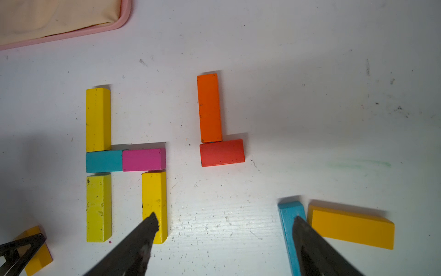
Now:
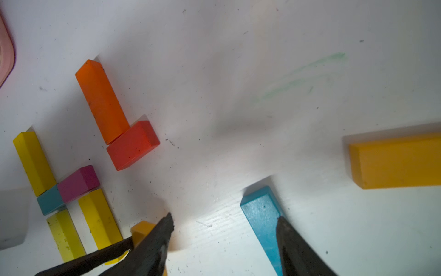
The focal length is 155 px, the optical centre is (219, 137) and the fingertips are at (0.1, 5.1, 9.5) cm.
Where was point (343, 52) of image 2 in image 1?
[391, 163]
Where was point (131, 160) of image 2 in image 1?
[219, 164]
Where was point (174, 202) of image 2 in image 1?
[236, 209]
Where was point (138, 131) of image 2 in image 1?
[237, 145]
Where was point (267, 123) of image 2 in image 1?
[331, 182]
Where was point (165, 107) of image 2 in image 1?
[261, 137]
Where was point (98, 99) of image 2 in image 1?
[211, 105]
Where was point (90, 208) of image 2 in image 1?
[154, 186]
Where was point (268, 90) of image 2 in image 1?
[340, 162]
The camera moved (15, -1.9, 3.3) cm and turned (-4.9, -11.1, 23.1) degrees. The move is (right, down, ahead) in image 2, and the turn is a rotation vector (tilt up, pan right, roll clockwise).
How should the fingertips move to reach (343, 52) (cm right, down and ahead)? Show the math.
Same point in image 1: (391, 163)
Lens distortion: small
With the camera's turn undone = (391, 163) rotated by (4.9, 11.1, -23.1) degrees = (472, 57)
Disparity in x = 472 − 343 = 129 px
Pixels from centre = 472 − 219 = 253 px
Depth = (focal length × move right − pixels from centre × move ahead) ÷ disparity = (155 × 15 − 253 × 3.3) ÷ 129 = (2325 − 834.9) ÷ 129 = 1490.1 ÷ 129 = 11.6 cm
Right of the camera ≈ 9.4 cm
Down from the camera ≈ -6.0 cm
Offset = (right, down, depth) − fingertips = (9.4, -6.0, 11.6) − (0.1, 5.1, 9.5) = (9.3, -11.1, 2.1) cm
Is that point where the fingertips would close? no
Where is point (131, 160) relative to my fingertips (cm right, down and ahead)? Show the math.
Same point in image 1: (219, 164)
Lens distortion: small
With the camera's turn undone = (219, 164) rotated by (4.9, 11.1, -23.1) degrees = (257, 143)
Disparity in x = 257 − 131 = 126 px
Pixels from centre = 257 − 219 = 38 px
Depth = (focal length × move right − pixels from centre × move ahead) ÷ disparity = (155 × 15 − 38 × 3.3) ÷ 126 = (2325 − 125.4) ÷ 126 = 2199.6 ÷ 126 = 17.5 cm
Right of the camera = (x − centre x) × depth ÷ focal length = (131 − 219) × 17.5 ÷ 155 = -9.9 cm
Down from the camera = (y − centre y) × depth ÷ focal length = (160 − 137) × 17.5 ÷ 155 = 2.6 cm
Offset = (right, down, depth) − fingertips = (-9.9, 2.6, 17.5) − (0.1, 5.1, 9.5) = (-10.0, -2.5, 8.0) cm
Is that point where the fingertips would close? no
